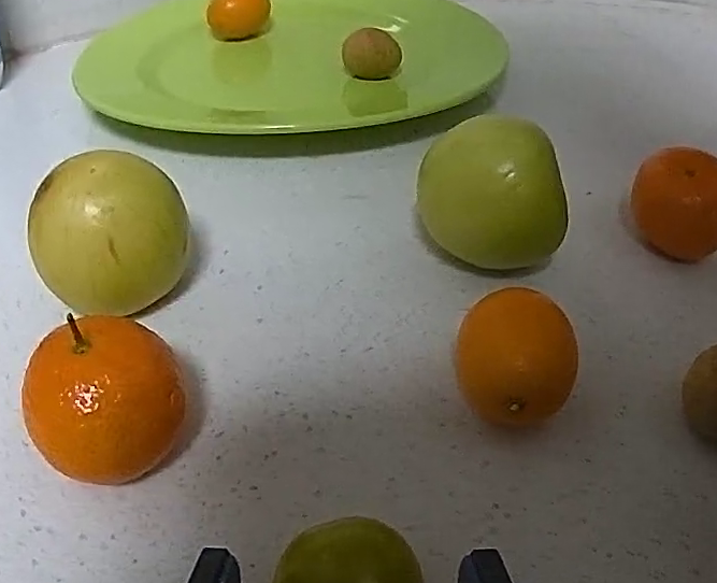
Tell me the distance from the viewpoint to the spot at pixel (710, 50). Measure in centimeters. Round it. Don't use digits.
Forty-three centimetres
For my depth test, please say which of the spot at pixel (324, 580) and the spot at pixel (547, 460) is the farther object.
The spot at pixel (547, 460)
Of the spot at pixel (168, 237) and the spot at pixel (610, 278), is the latter farther from the camera? Write 1 for yes and 0 for no.
1
Give me the range from the camera to the spot at pixel (43, 187). Measure in centimeters. Round it. Don't use digits.
Seventeen centimetres
